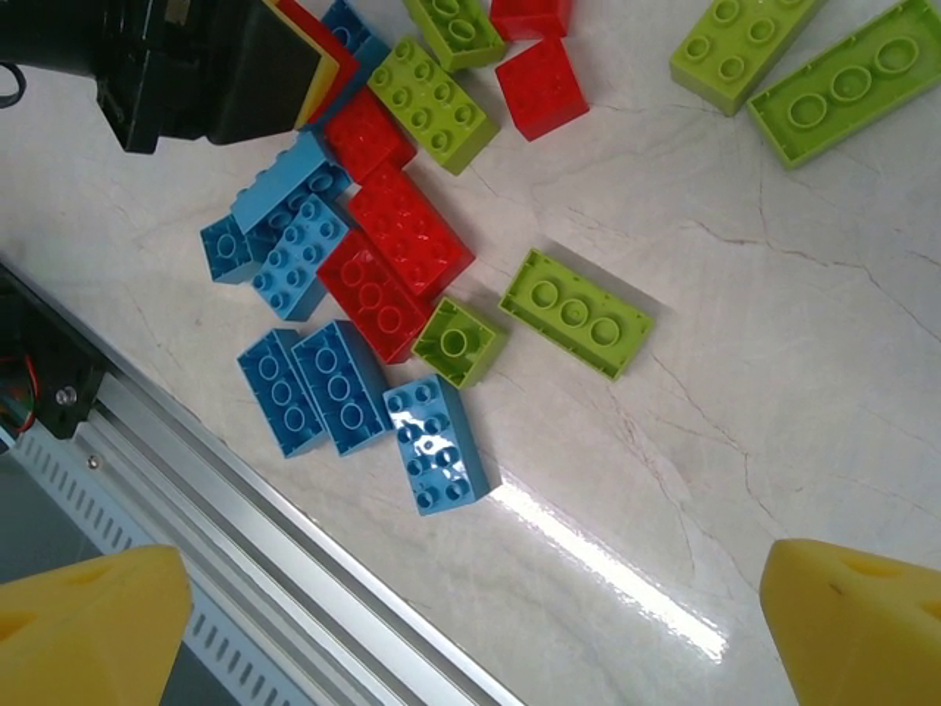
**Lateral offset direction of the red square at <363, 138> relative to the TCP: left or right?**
left

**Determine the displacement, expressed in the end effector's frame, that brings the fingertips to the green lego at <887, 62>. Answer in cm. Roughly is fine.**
15 to the right; 8 up; 17 forward

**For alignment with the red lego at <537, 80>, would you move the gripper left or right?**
right

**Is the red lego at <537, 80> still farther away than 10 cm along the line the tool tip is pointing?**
yes

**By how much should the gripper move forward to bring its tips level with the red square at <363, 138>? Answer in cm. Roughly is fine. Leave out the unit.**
24

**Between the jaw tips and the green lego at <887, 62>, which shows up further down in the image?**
the jaw tips

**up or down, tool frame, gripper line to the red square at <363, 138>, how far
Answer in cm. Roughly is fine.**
4 up

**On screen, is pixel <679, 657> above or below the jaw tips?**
below

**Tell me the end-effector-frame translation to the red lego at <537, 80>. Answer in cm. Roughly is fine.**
3 to the right; 7 up; 21 forward

